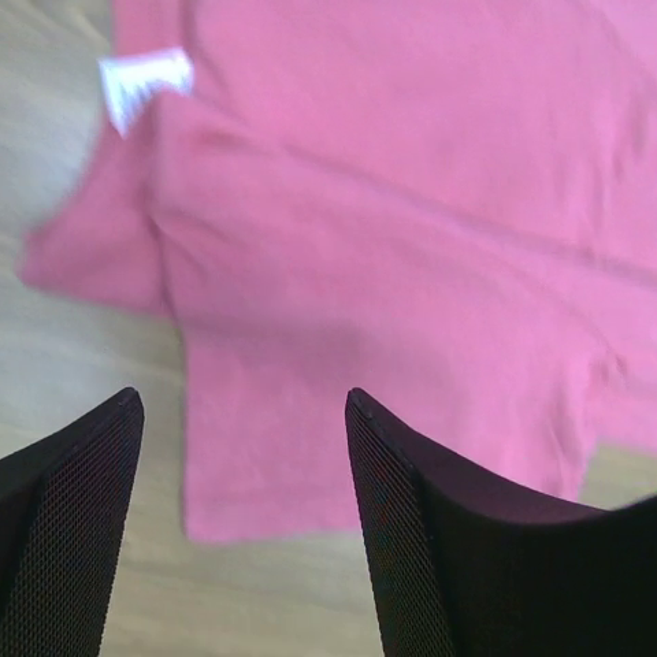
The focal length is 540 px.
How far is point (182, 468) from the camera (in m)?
0.243
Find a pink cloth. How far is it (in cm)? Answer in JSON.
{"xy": [426, 204], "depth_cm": 23.6}
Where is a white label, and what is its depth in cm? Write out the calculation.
Location: (133, 81)
Edge pixels: (105, 97), (192, 84)
Span in pixels = √((192 − 105)² + (97 − 84)²) = 88 px
Physical span ≈ 3.5 cm
Distance = focal length × physical span ÷ span in pixels = 540 × 3.5 ÷ 88 = 21.5 cm
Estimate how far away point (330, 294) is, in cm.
23.7
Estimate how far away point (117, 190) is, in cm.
21.7
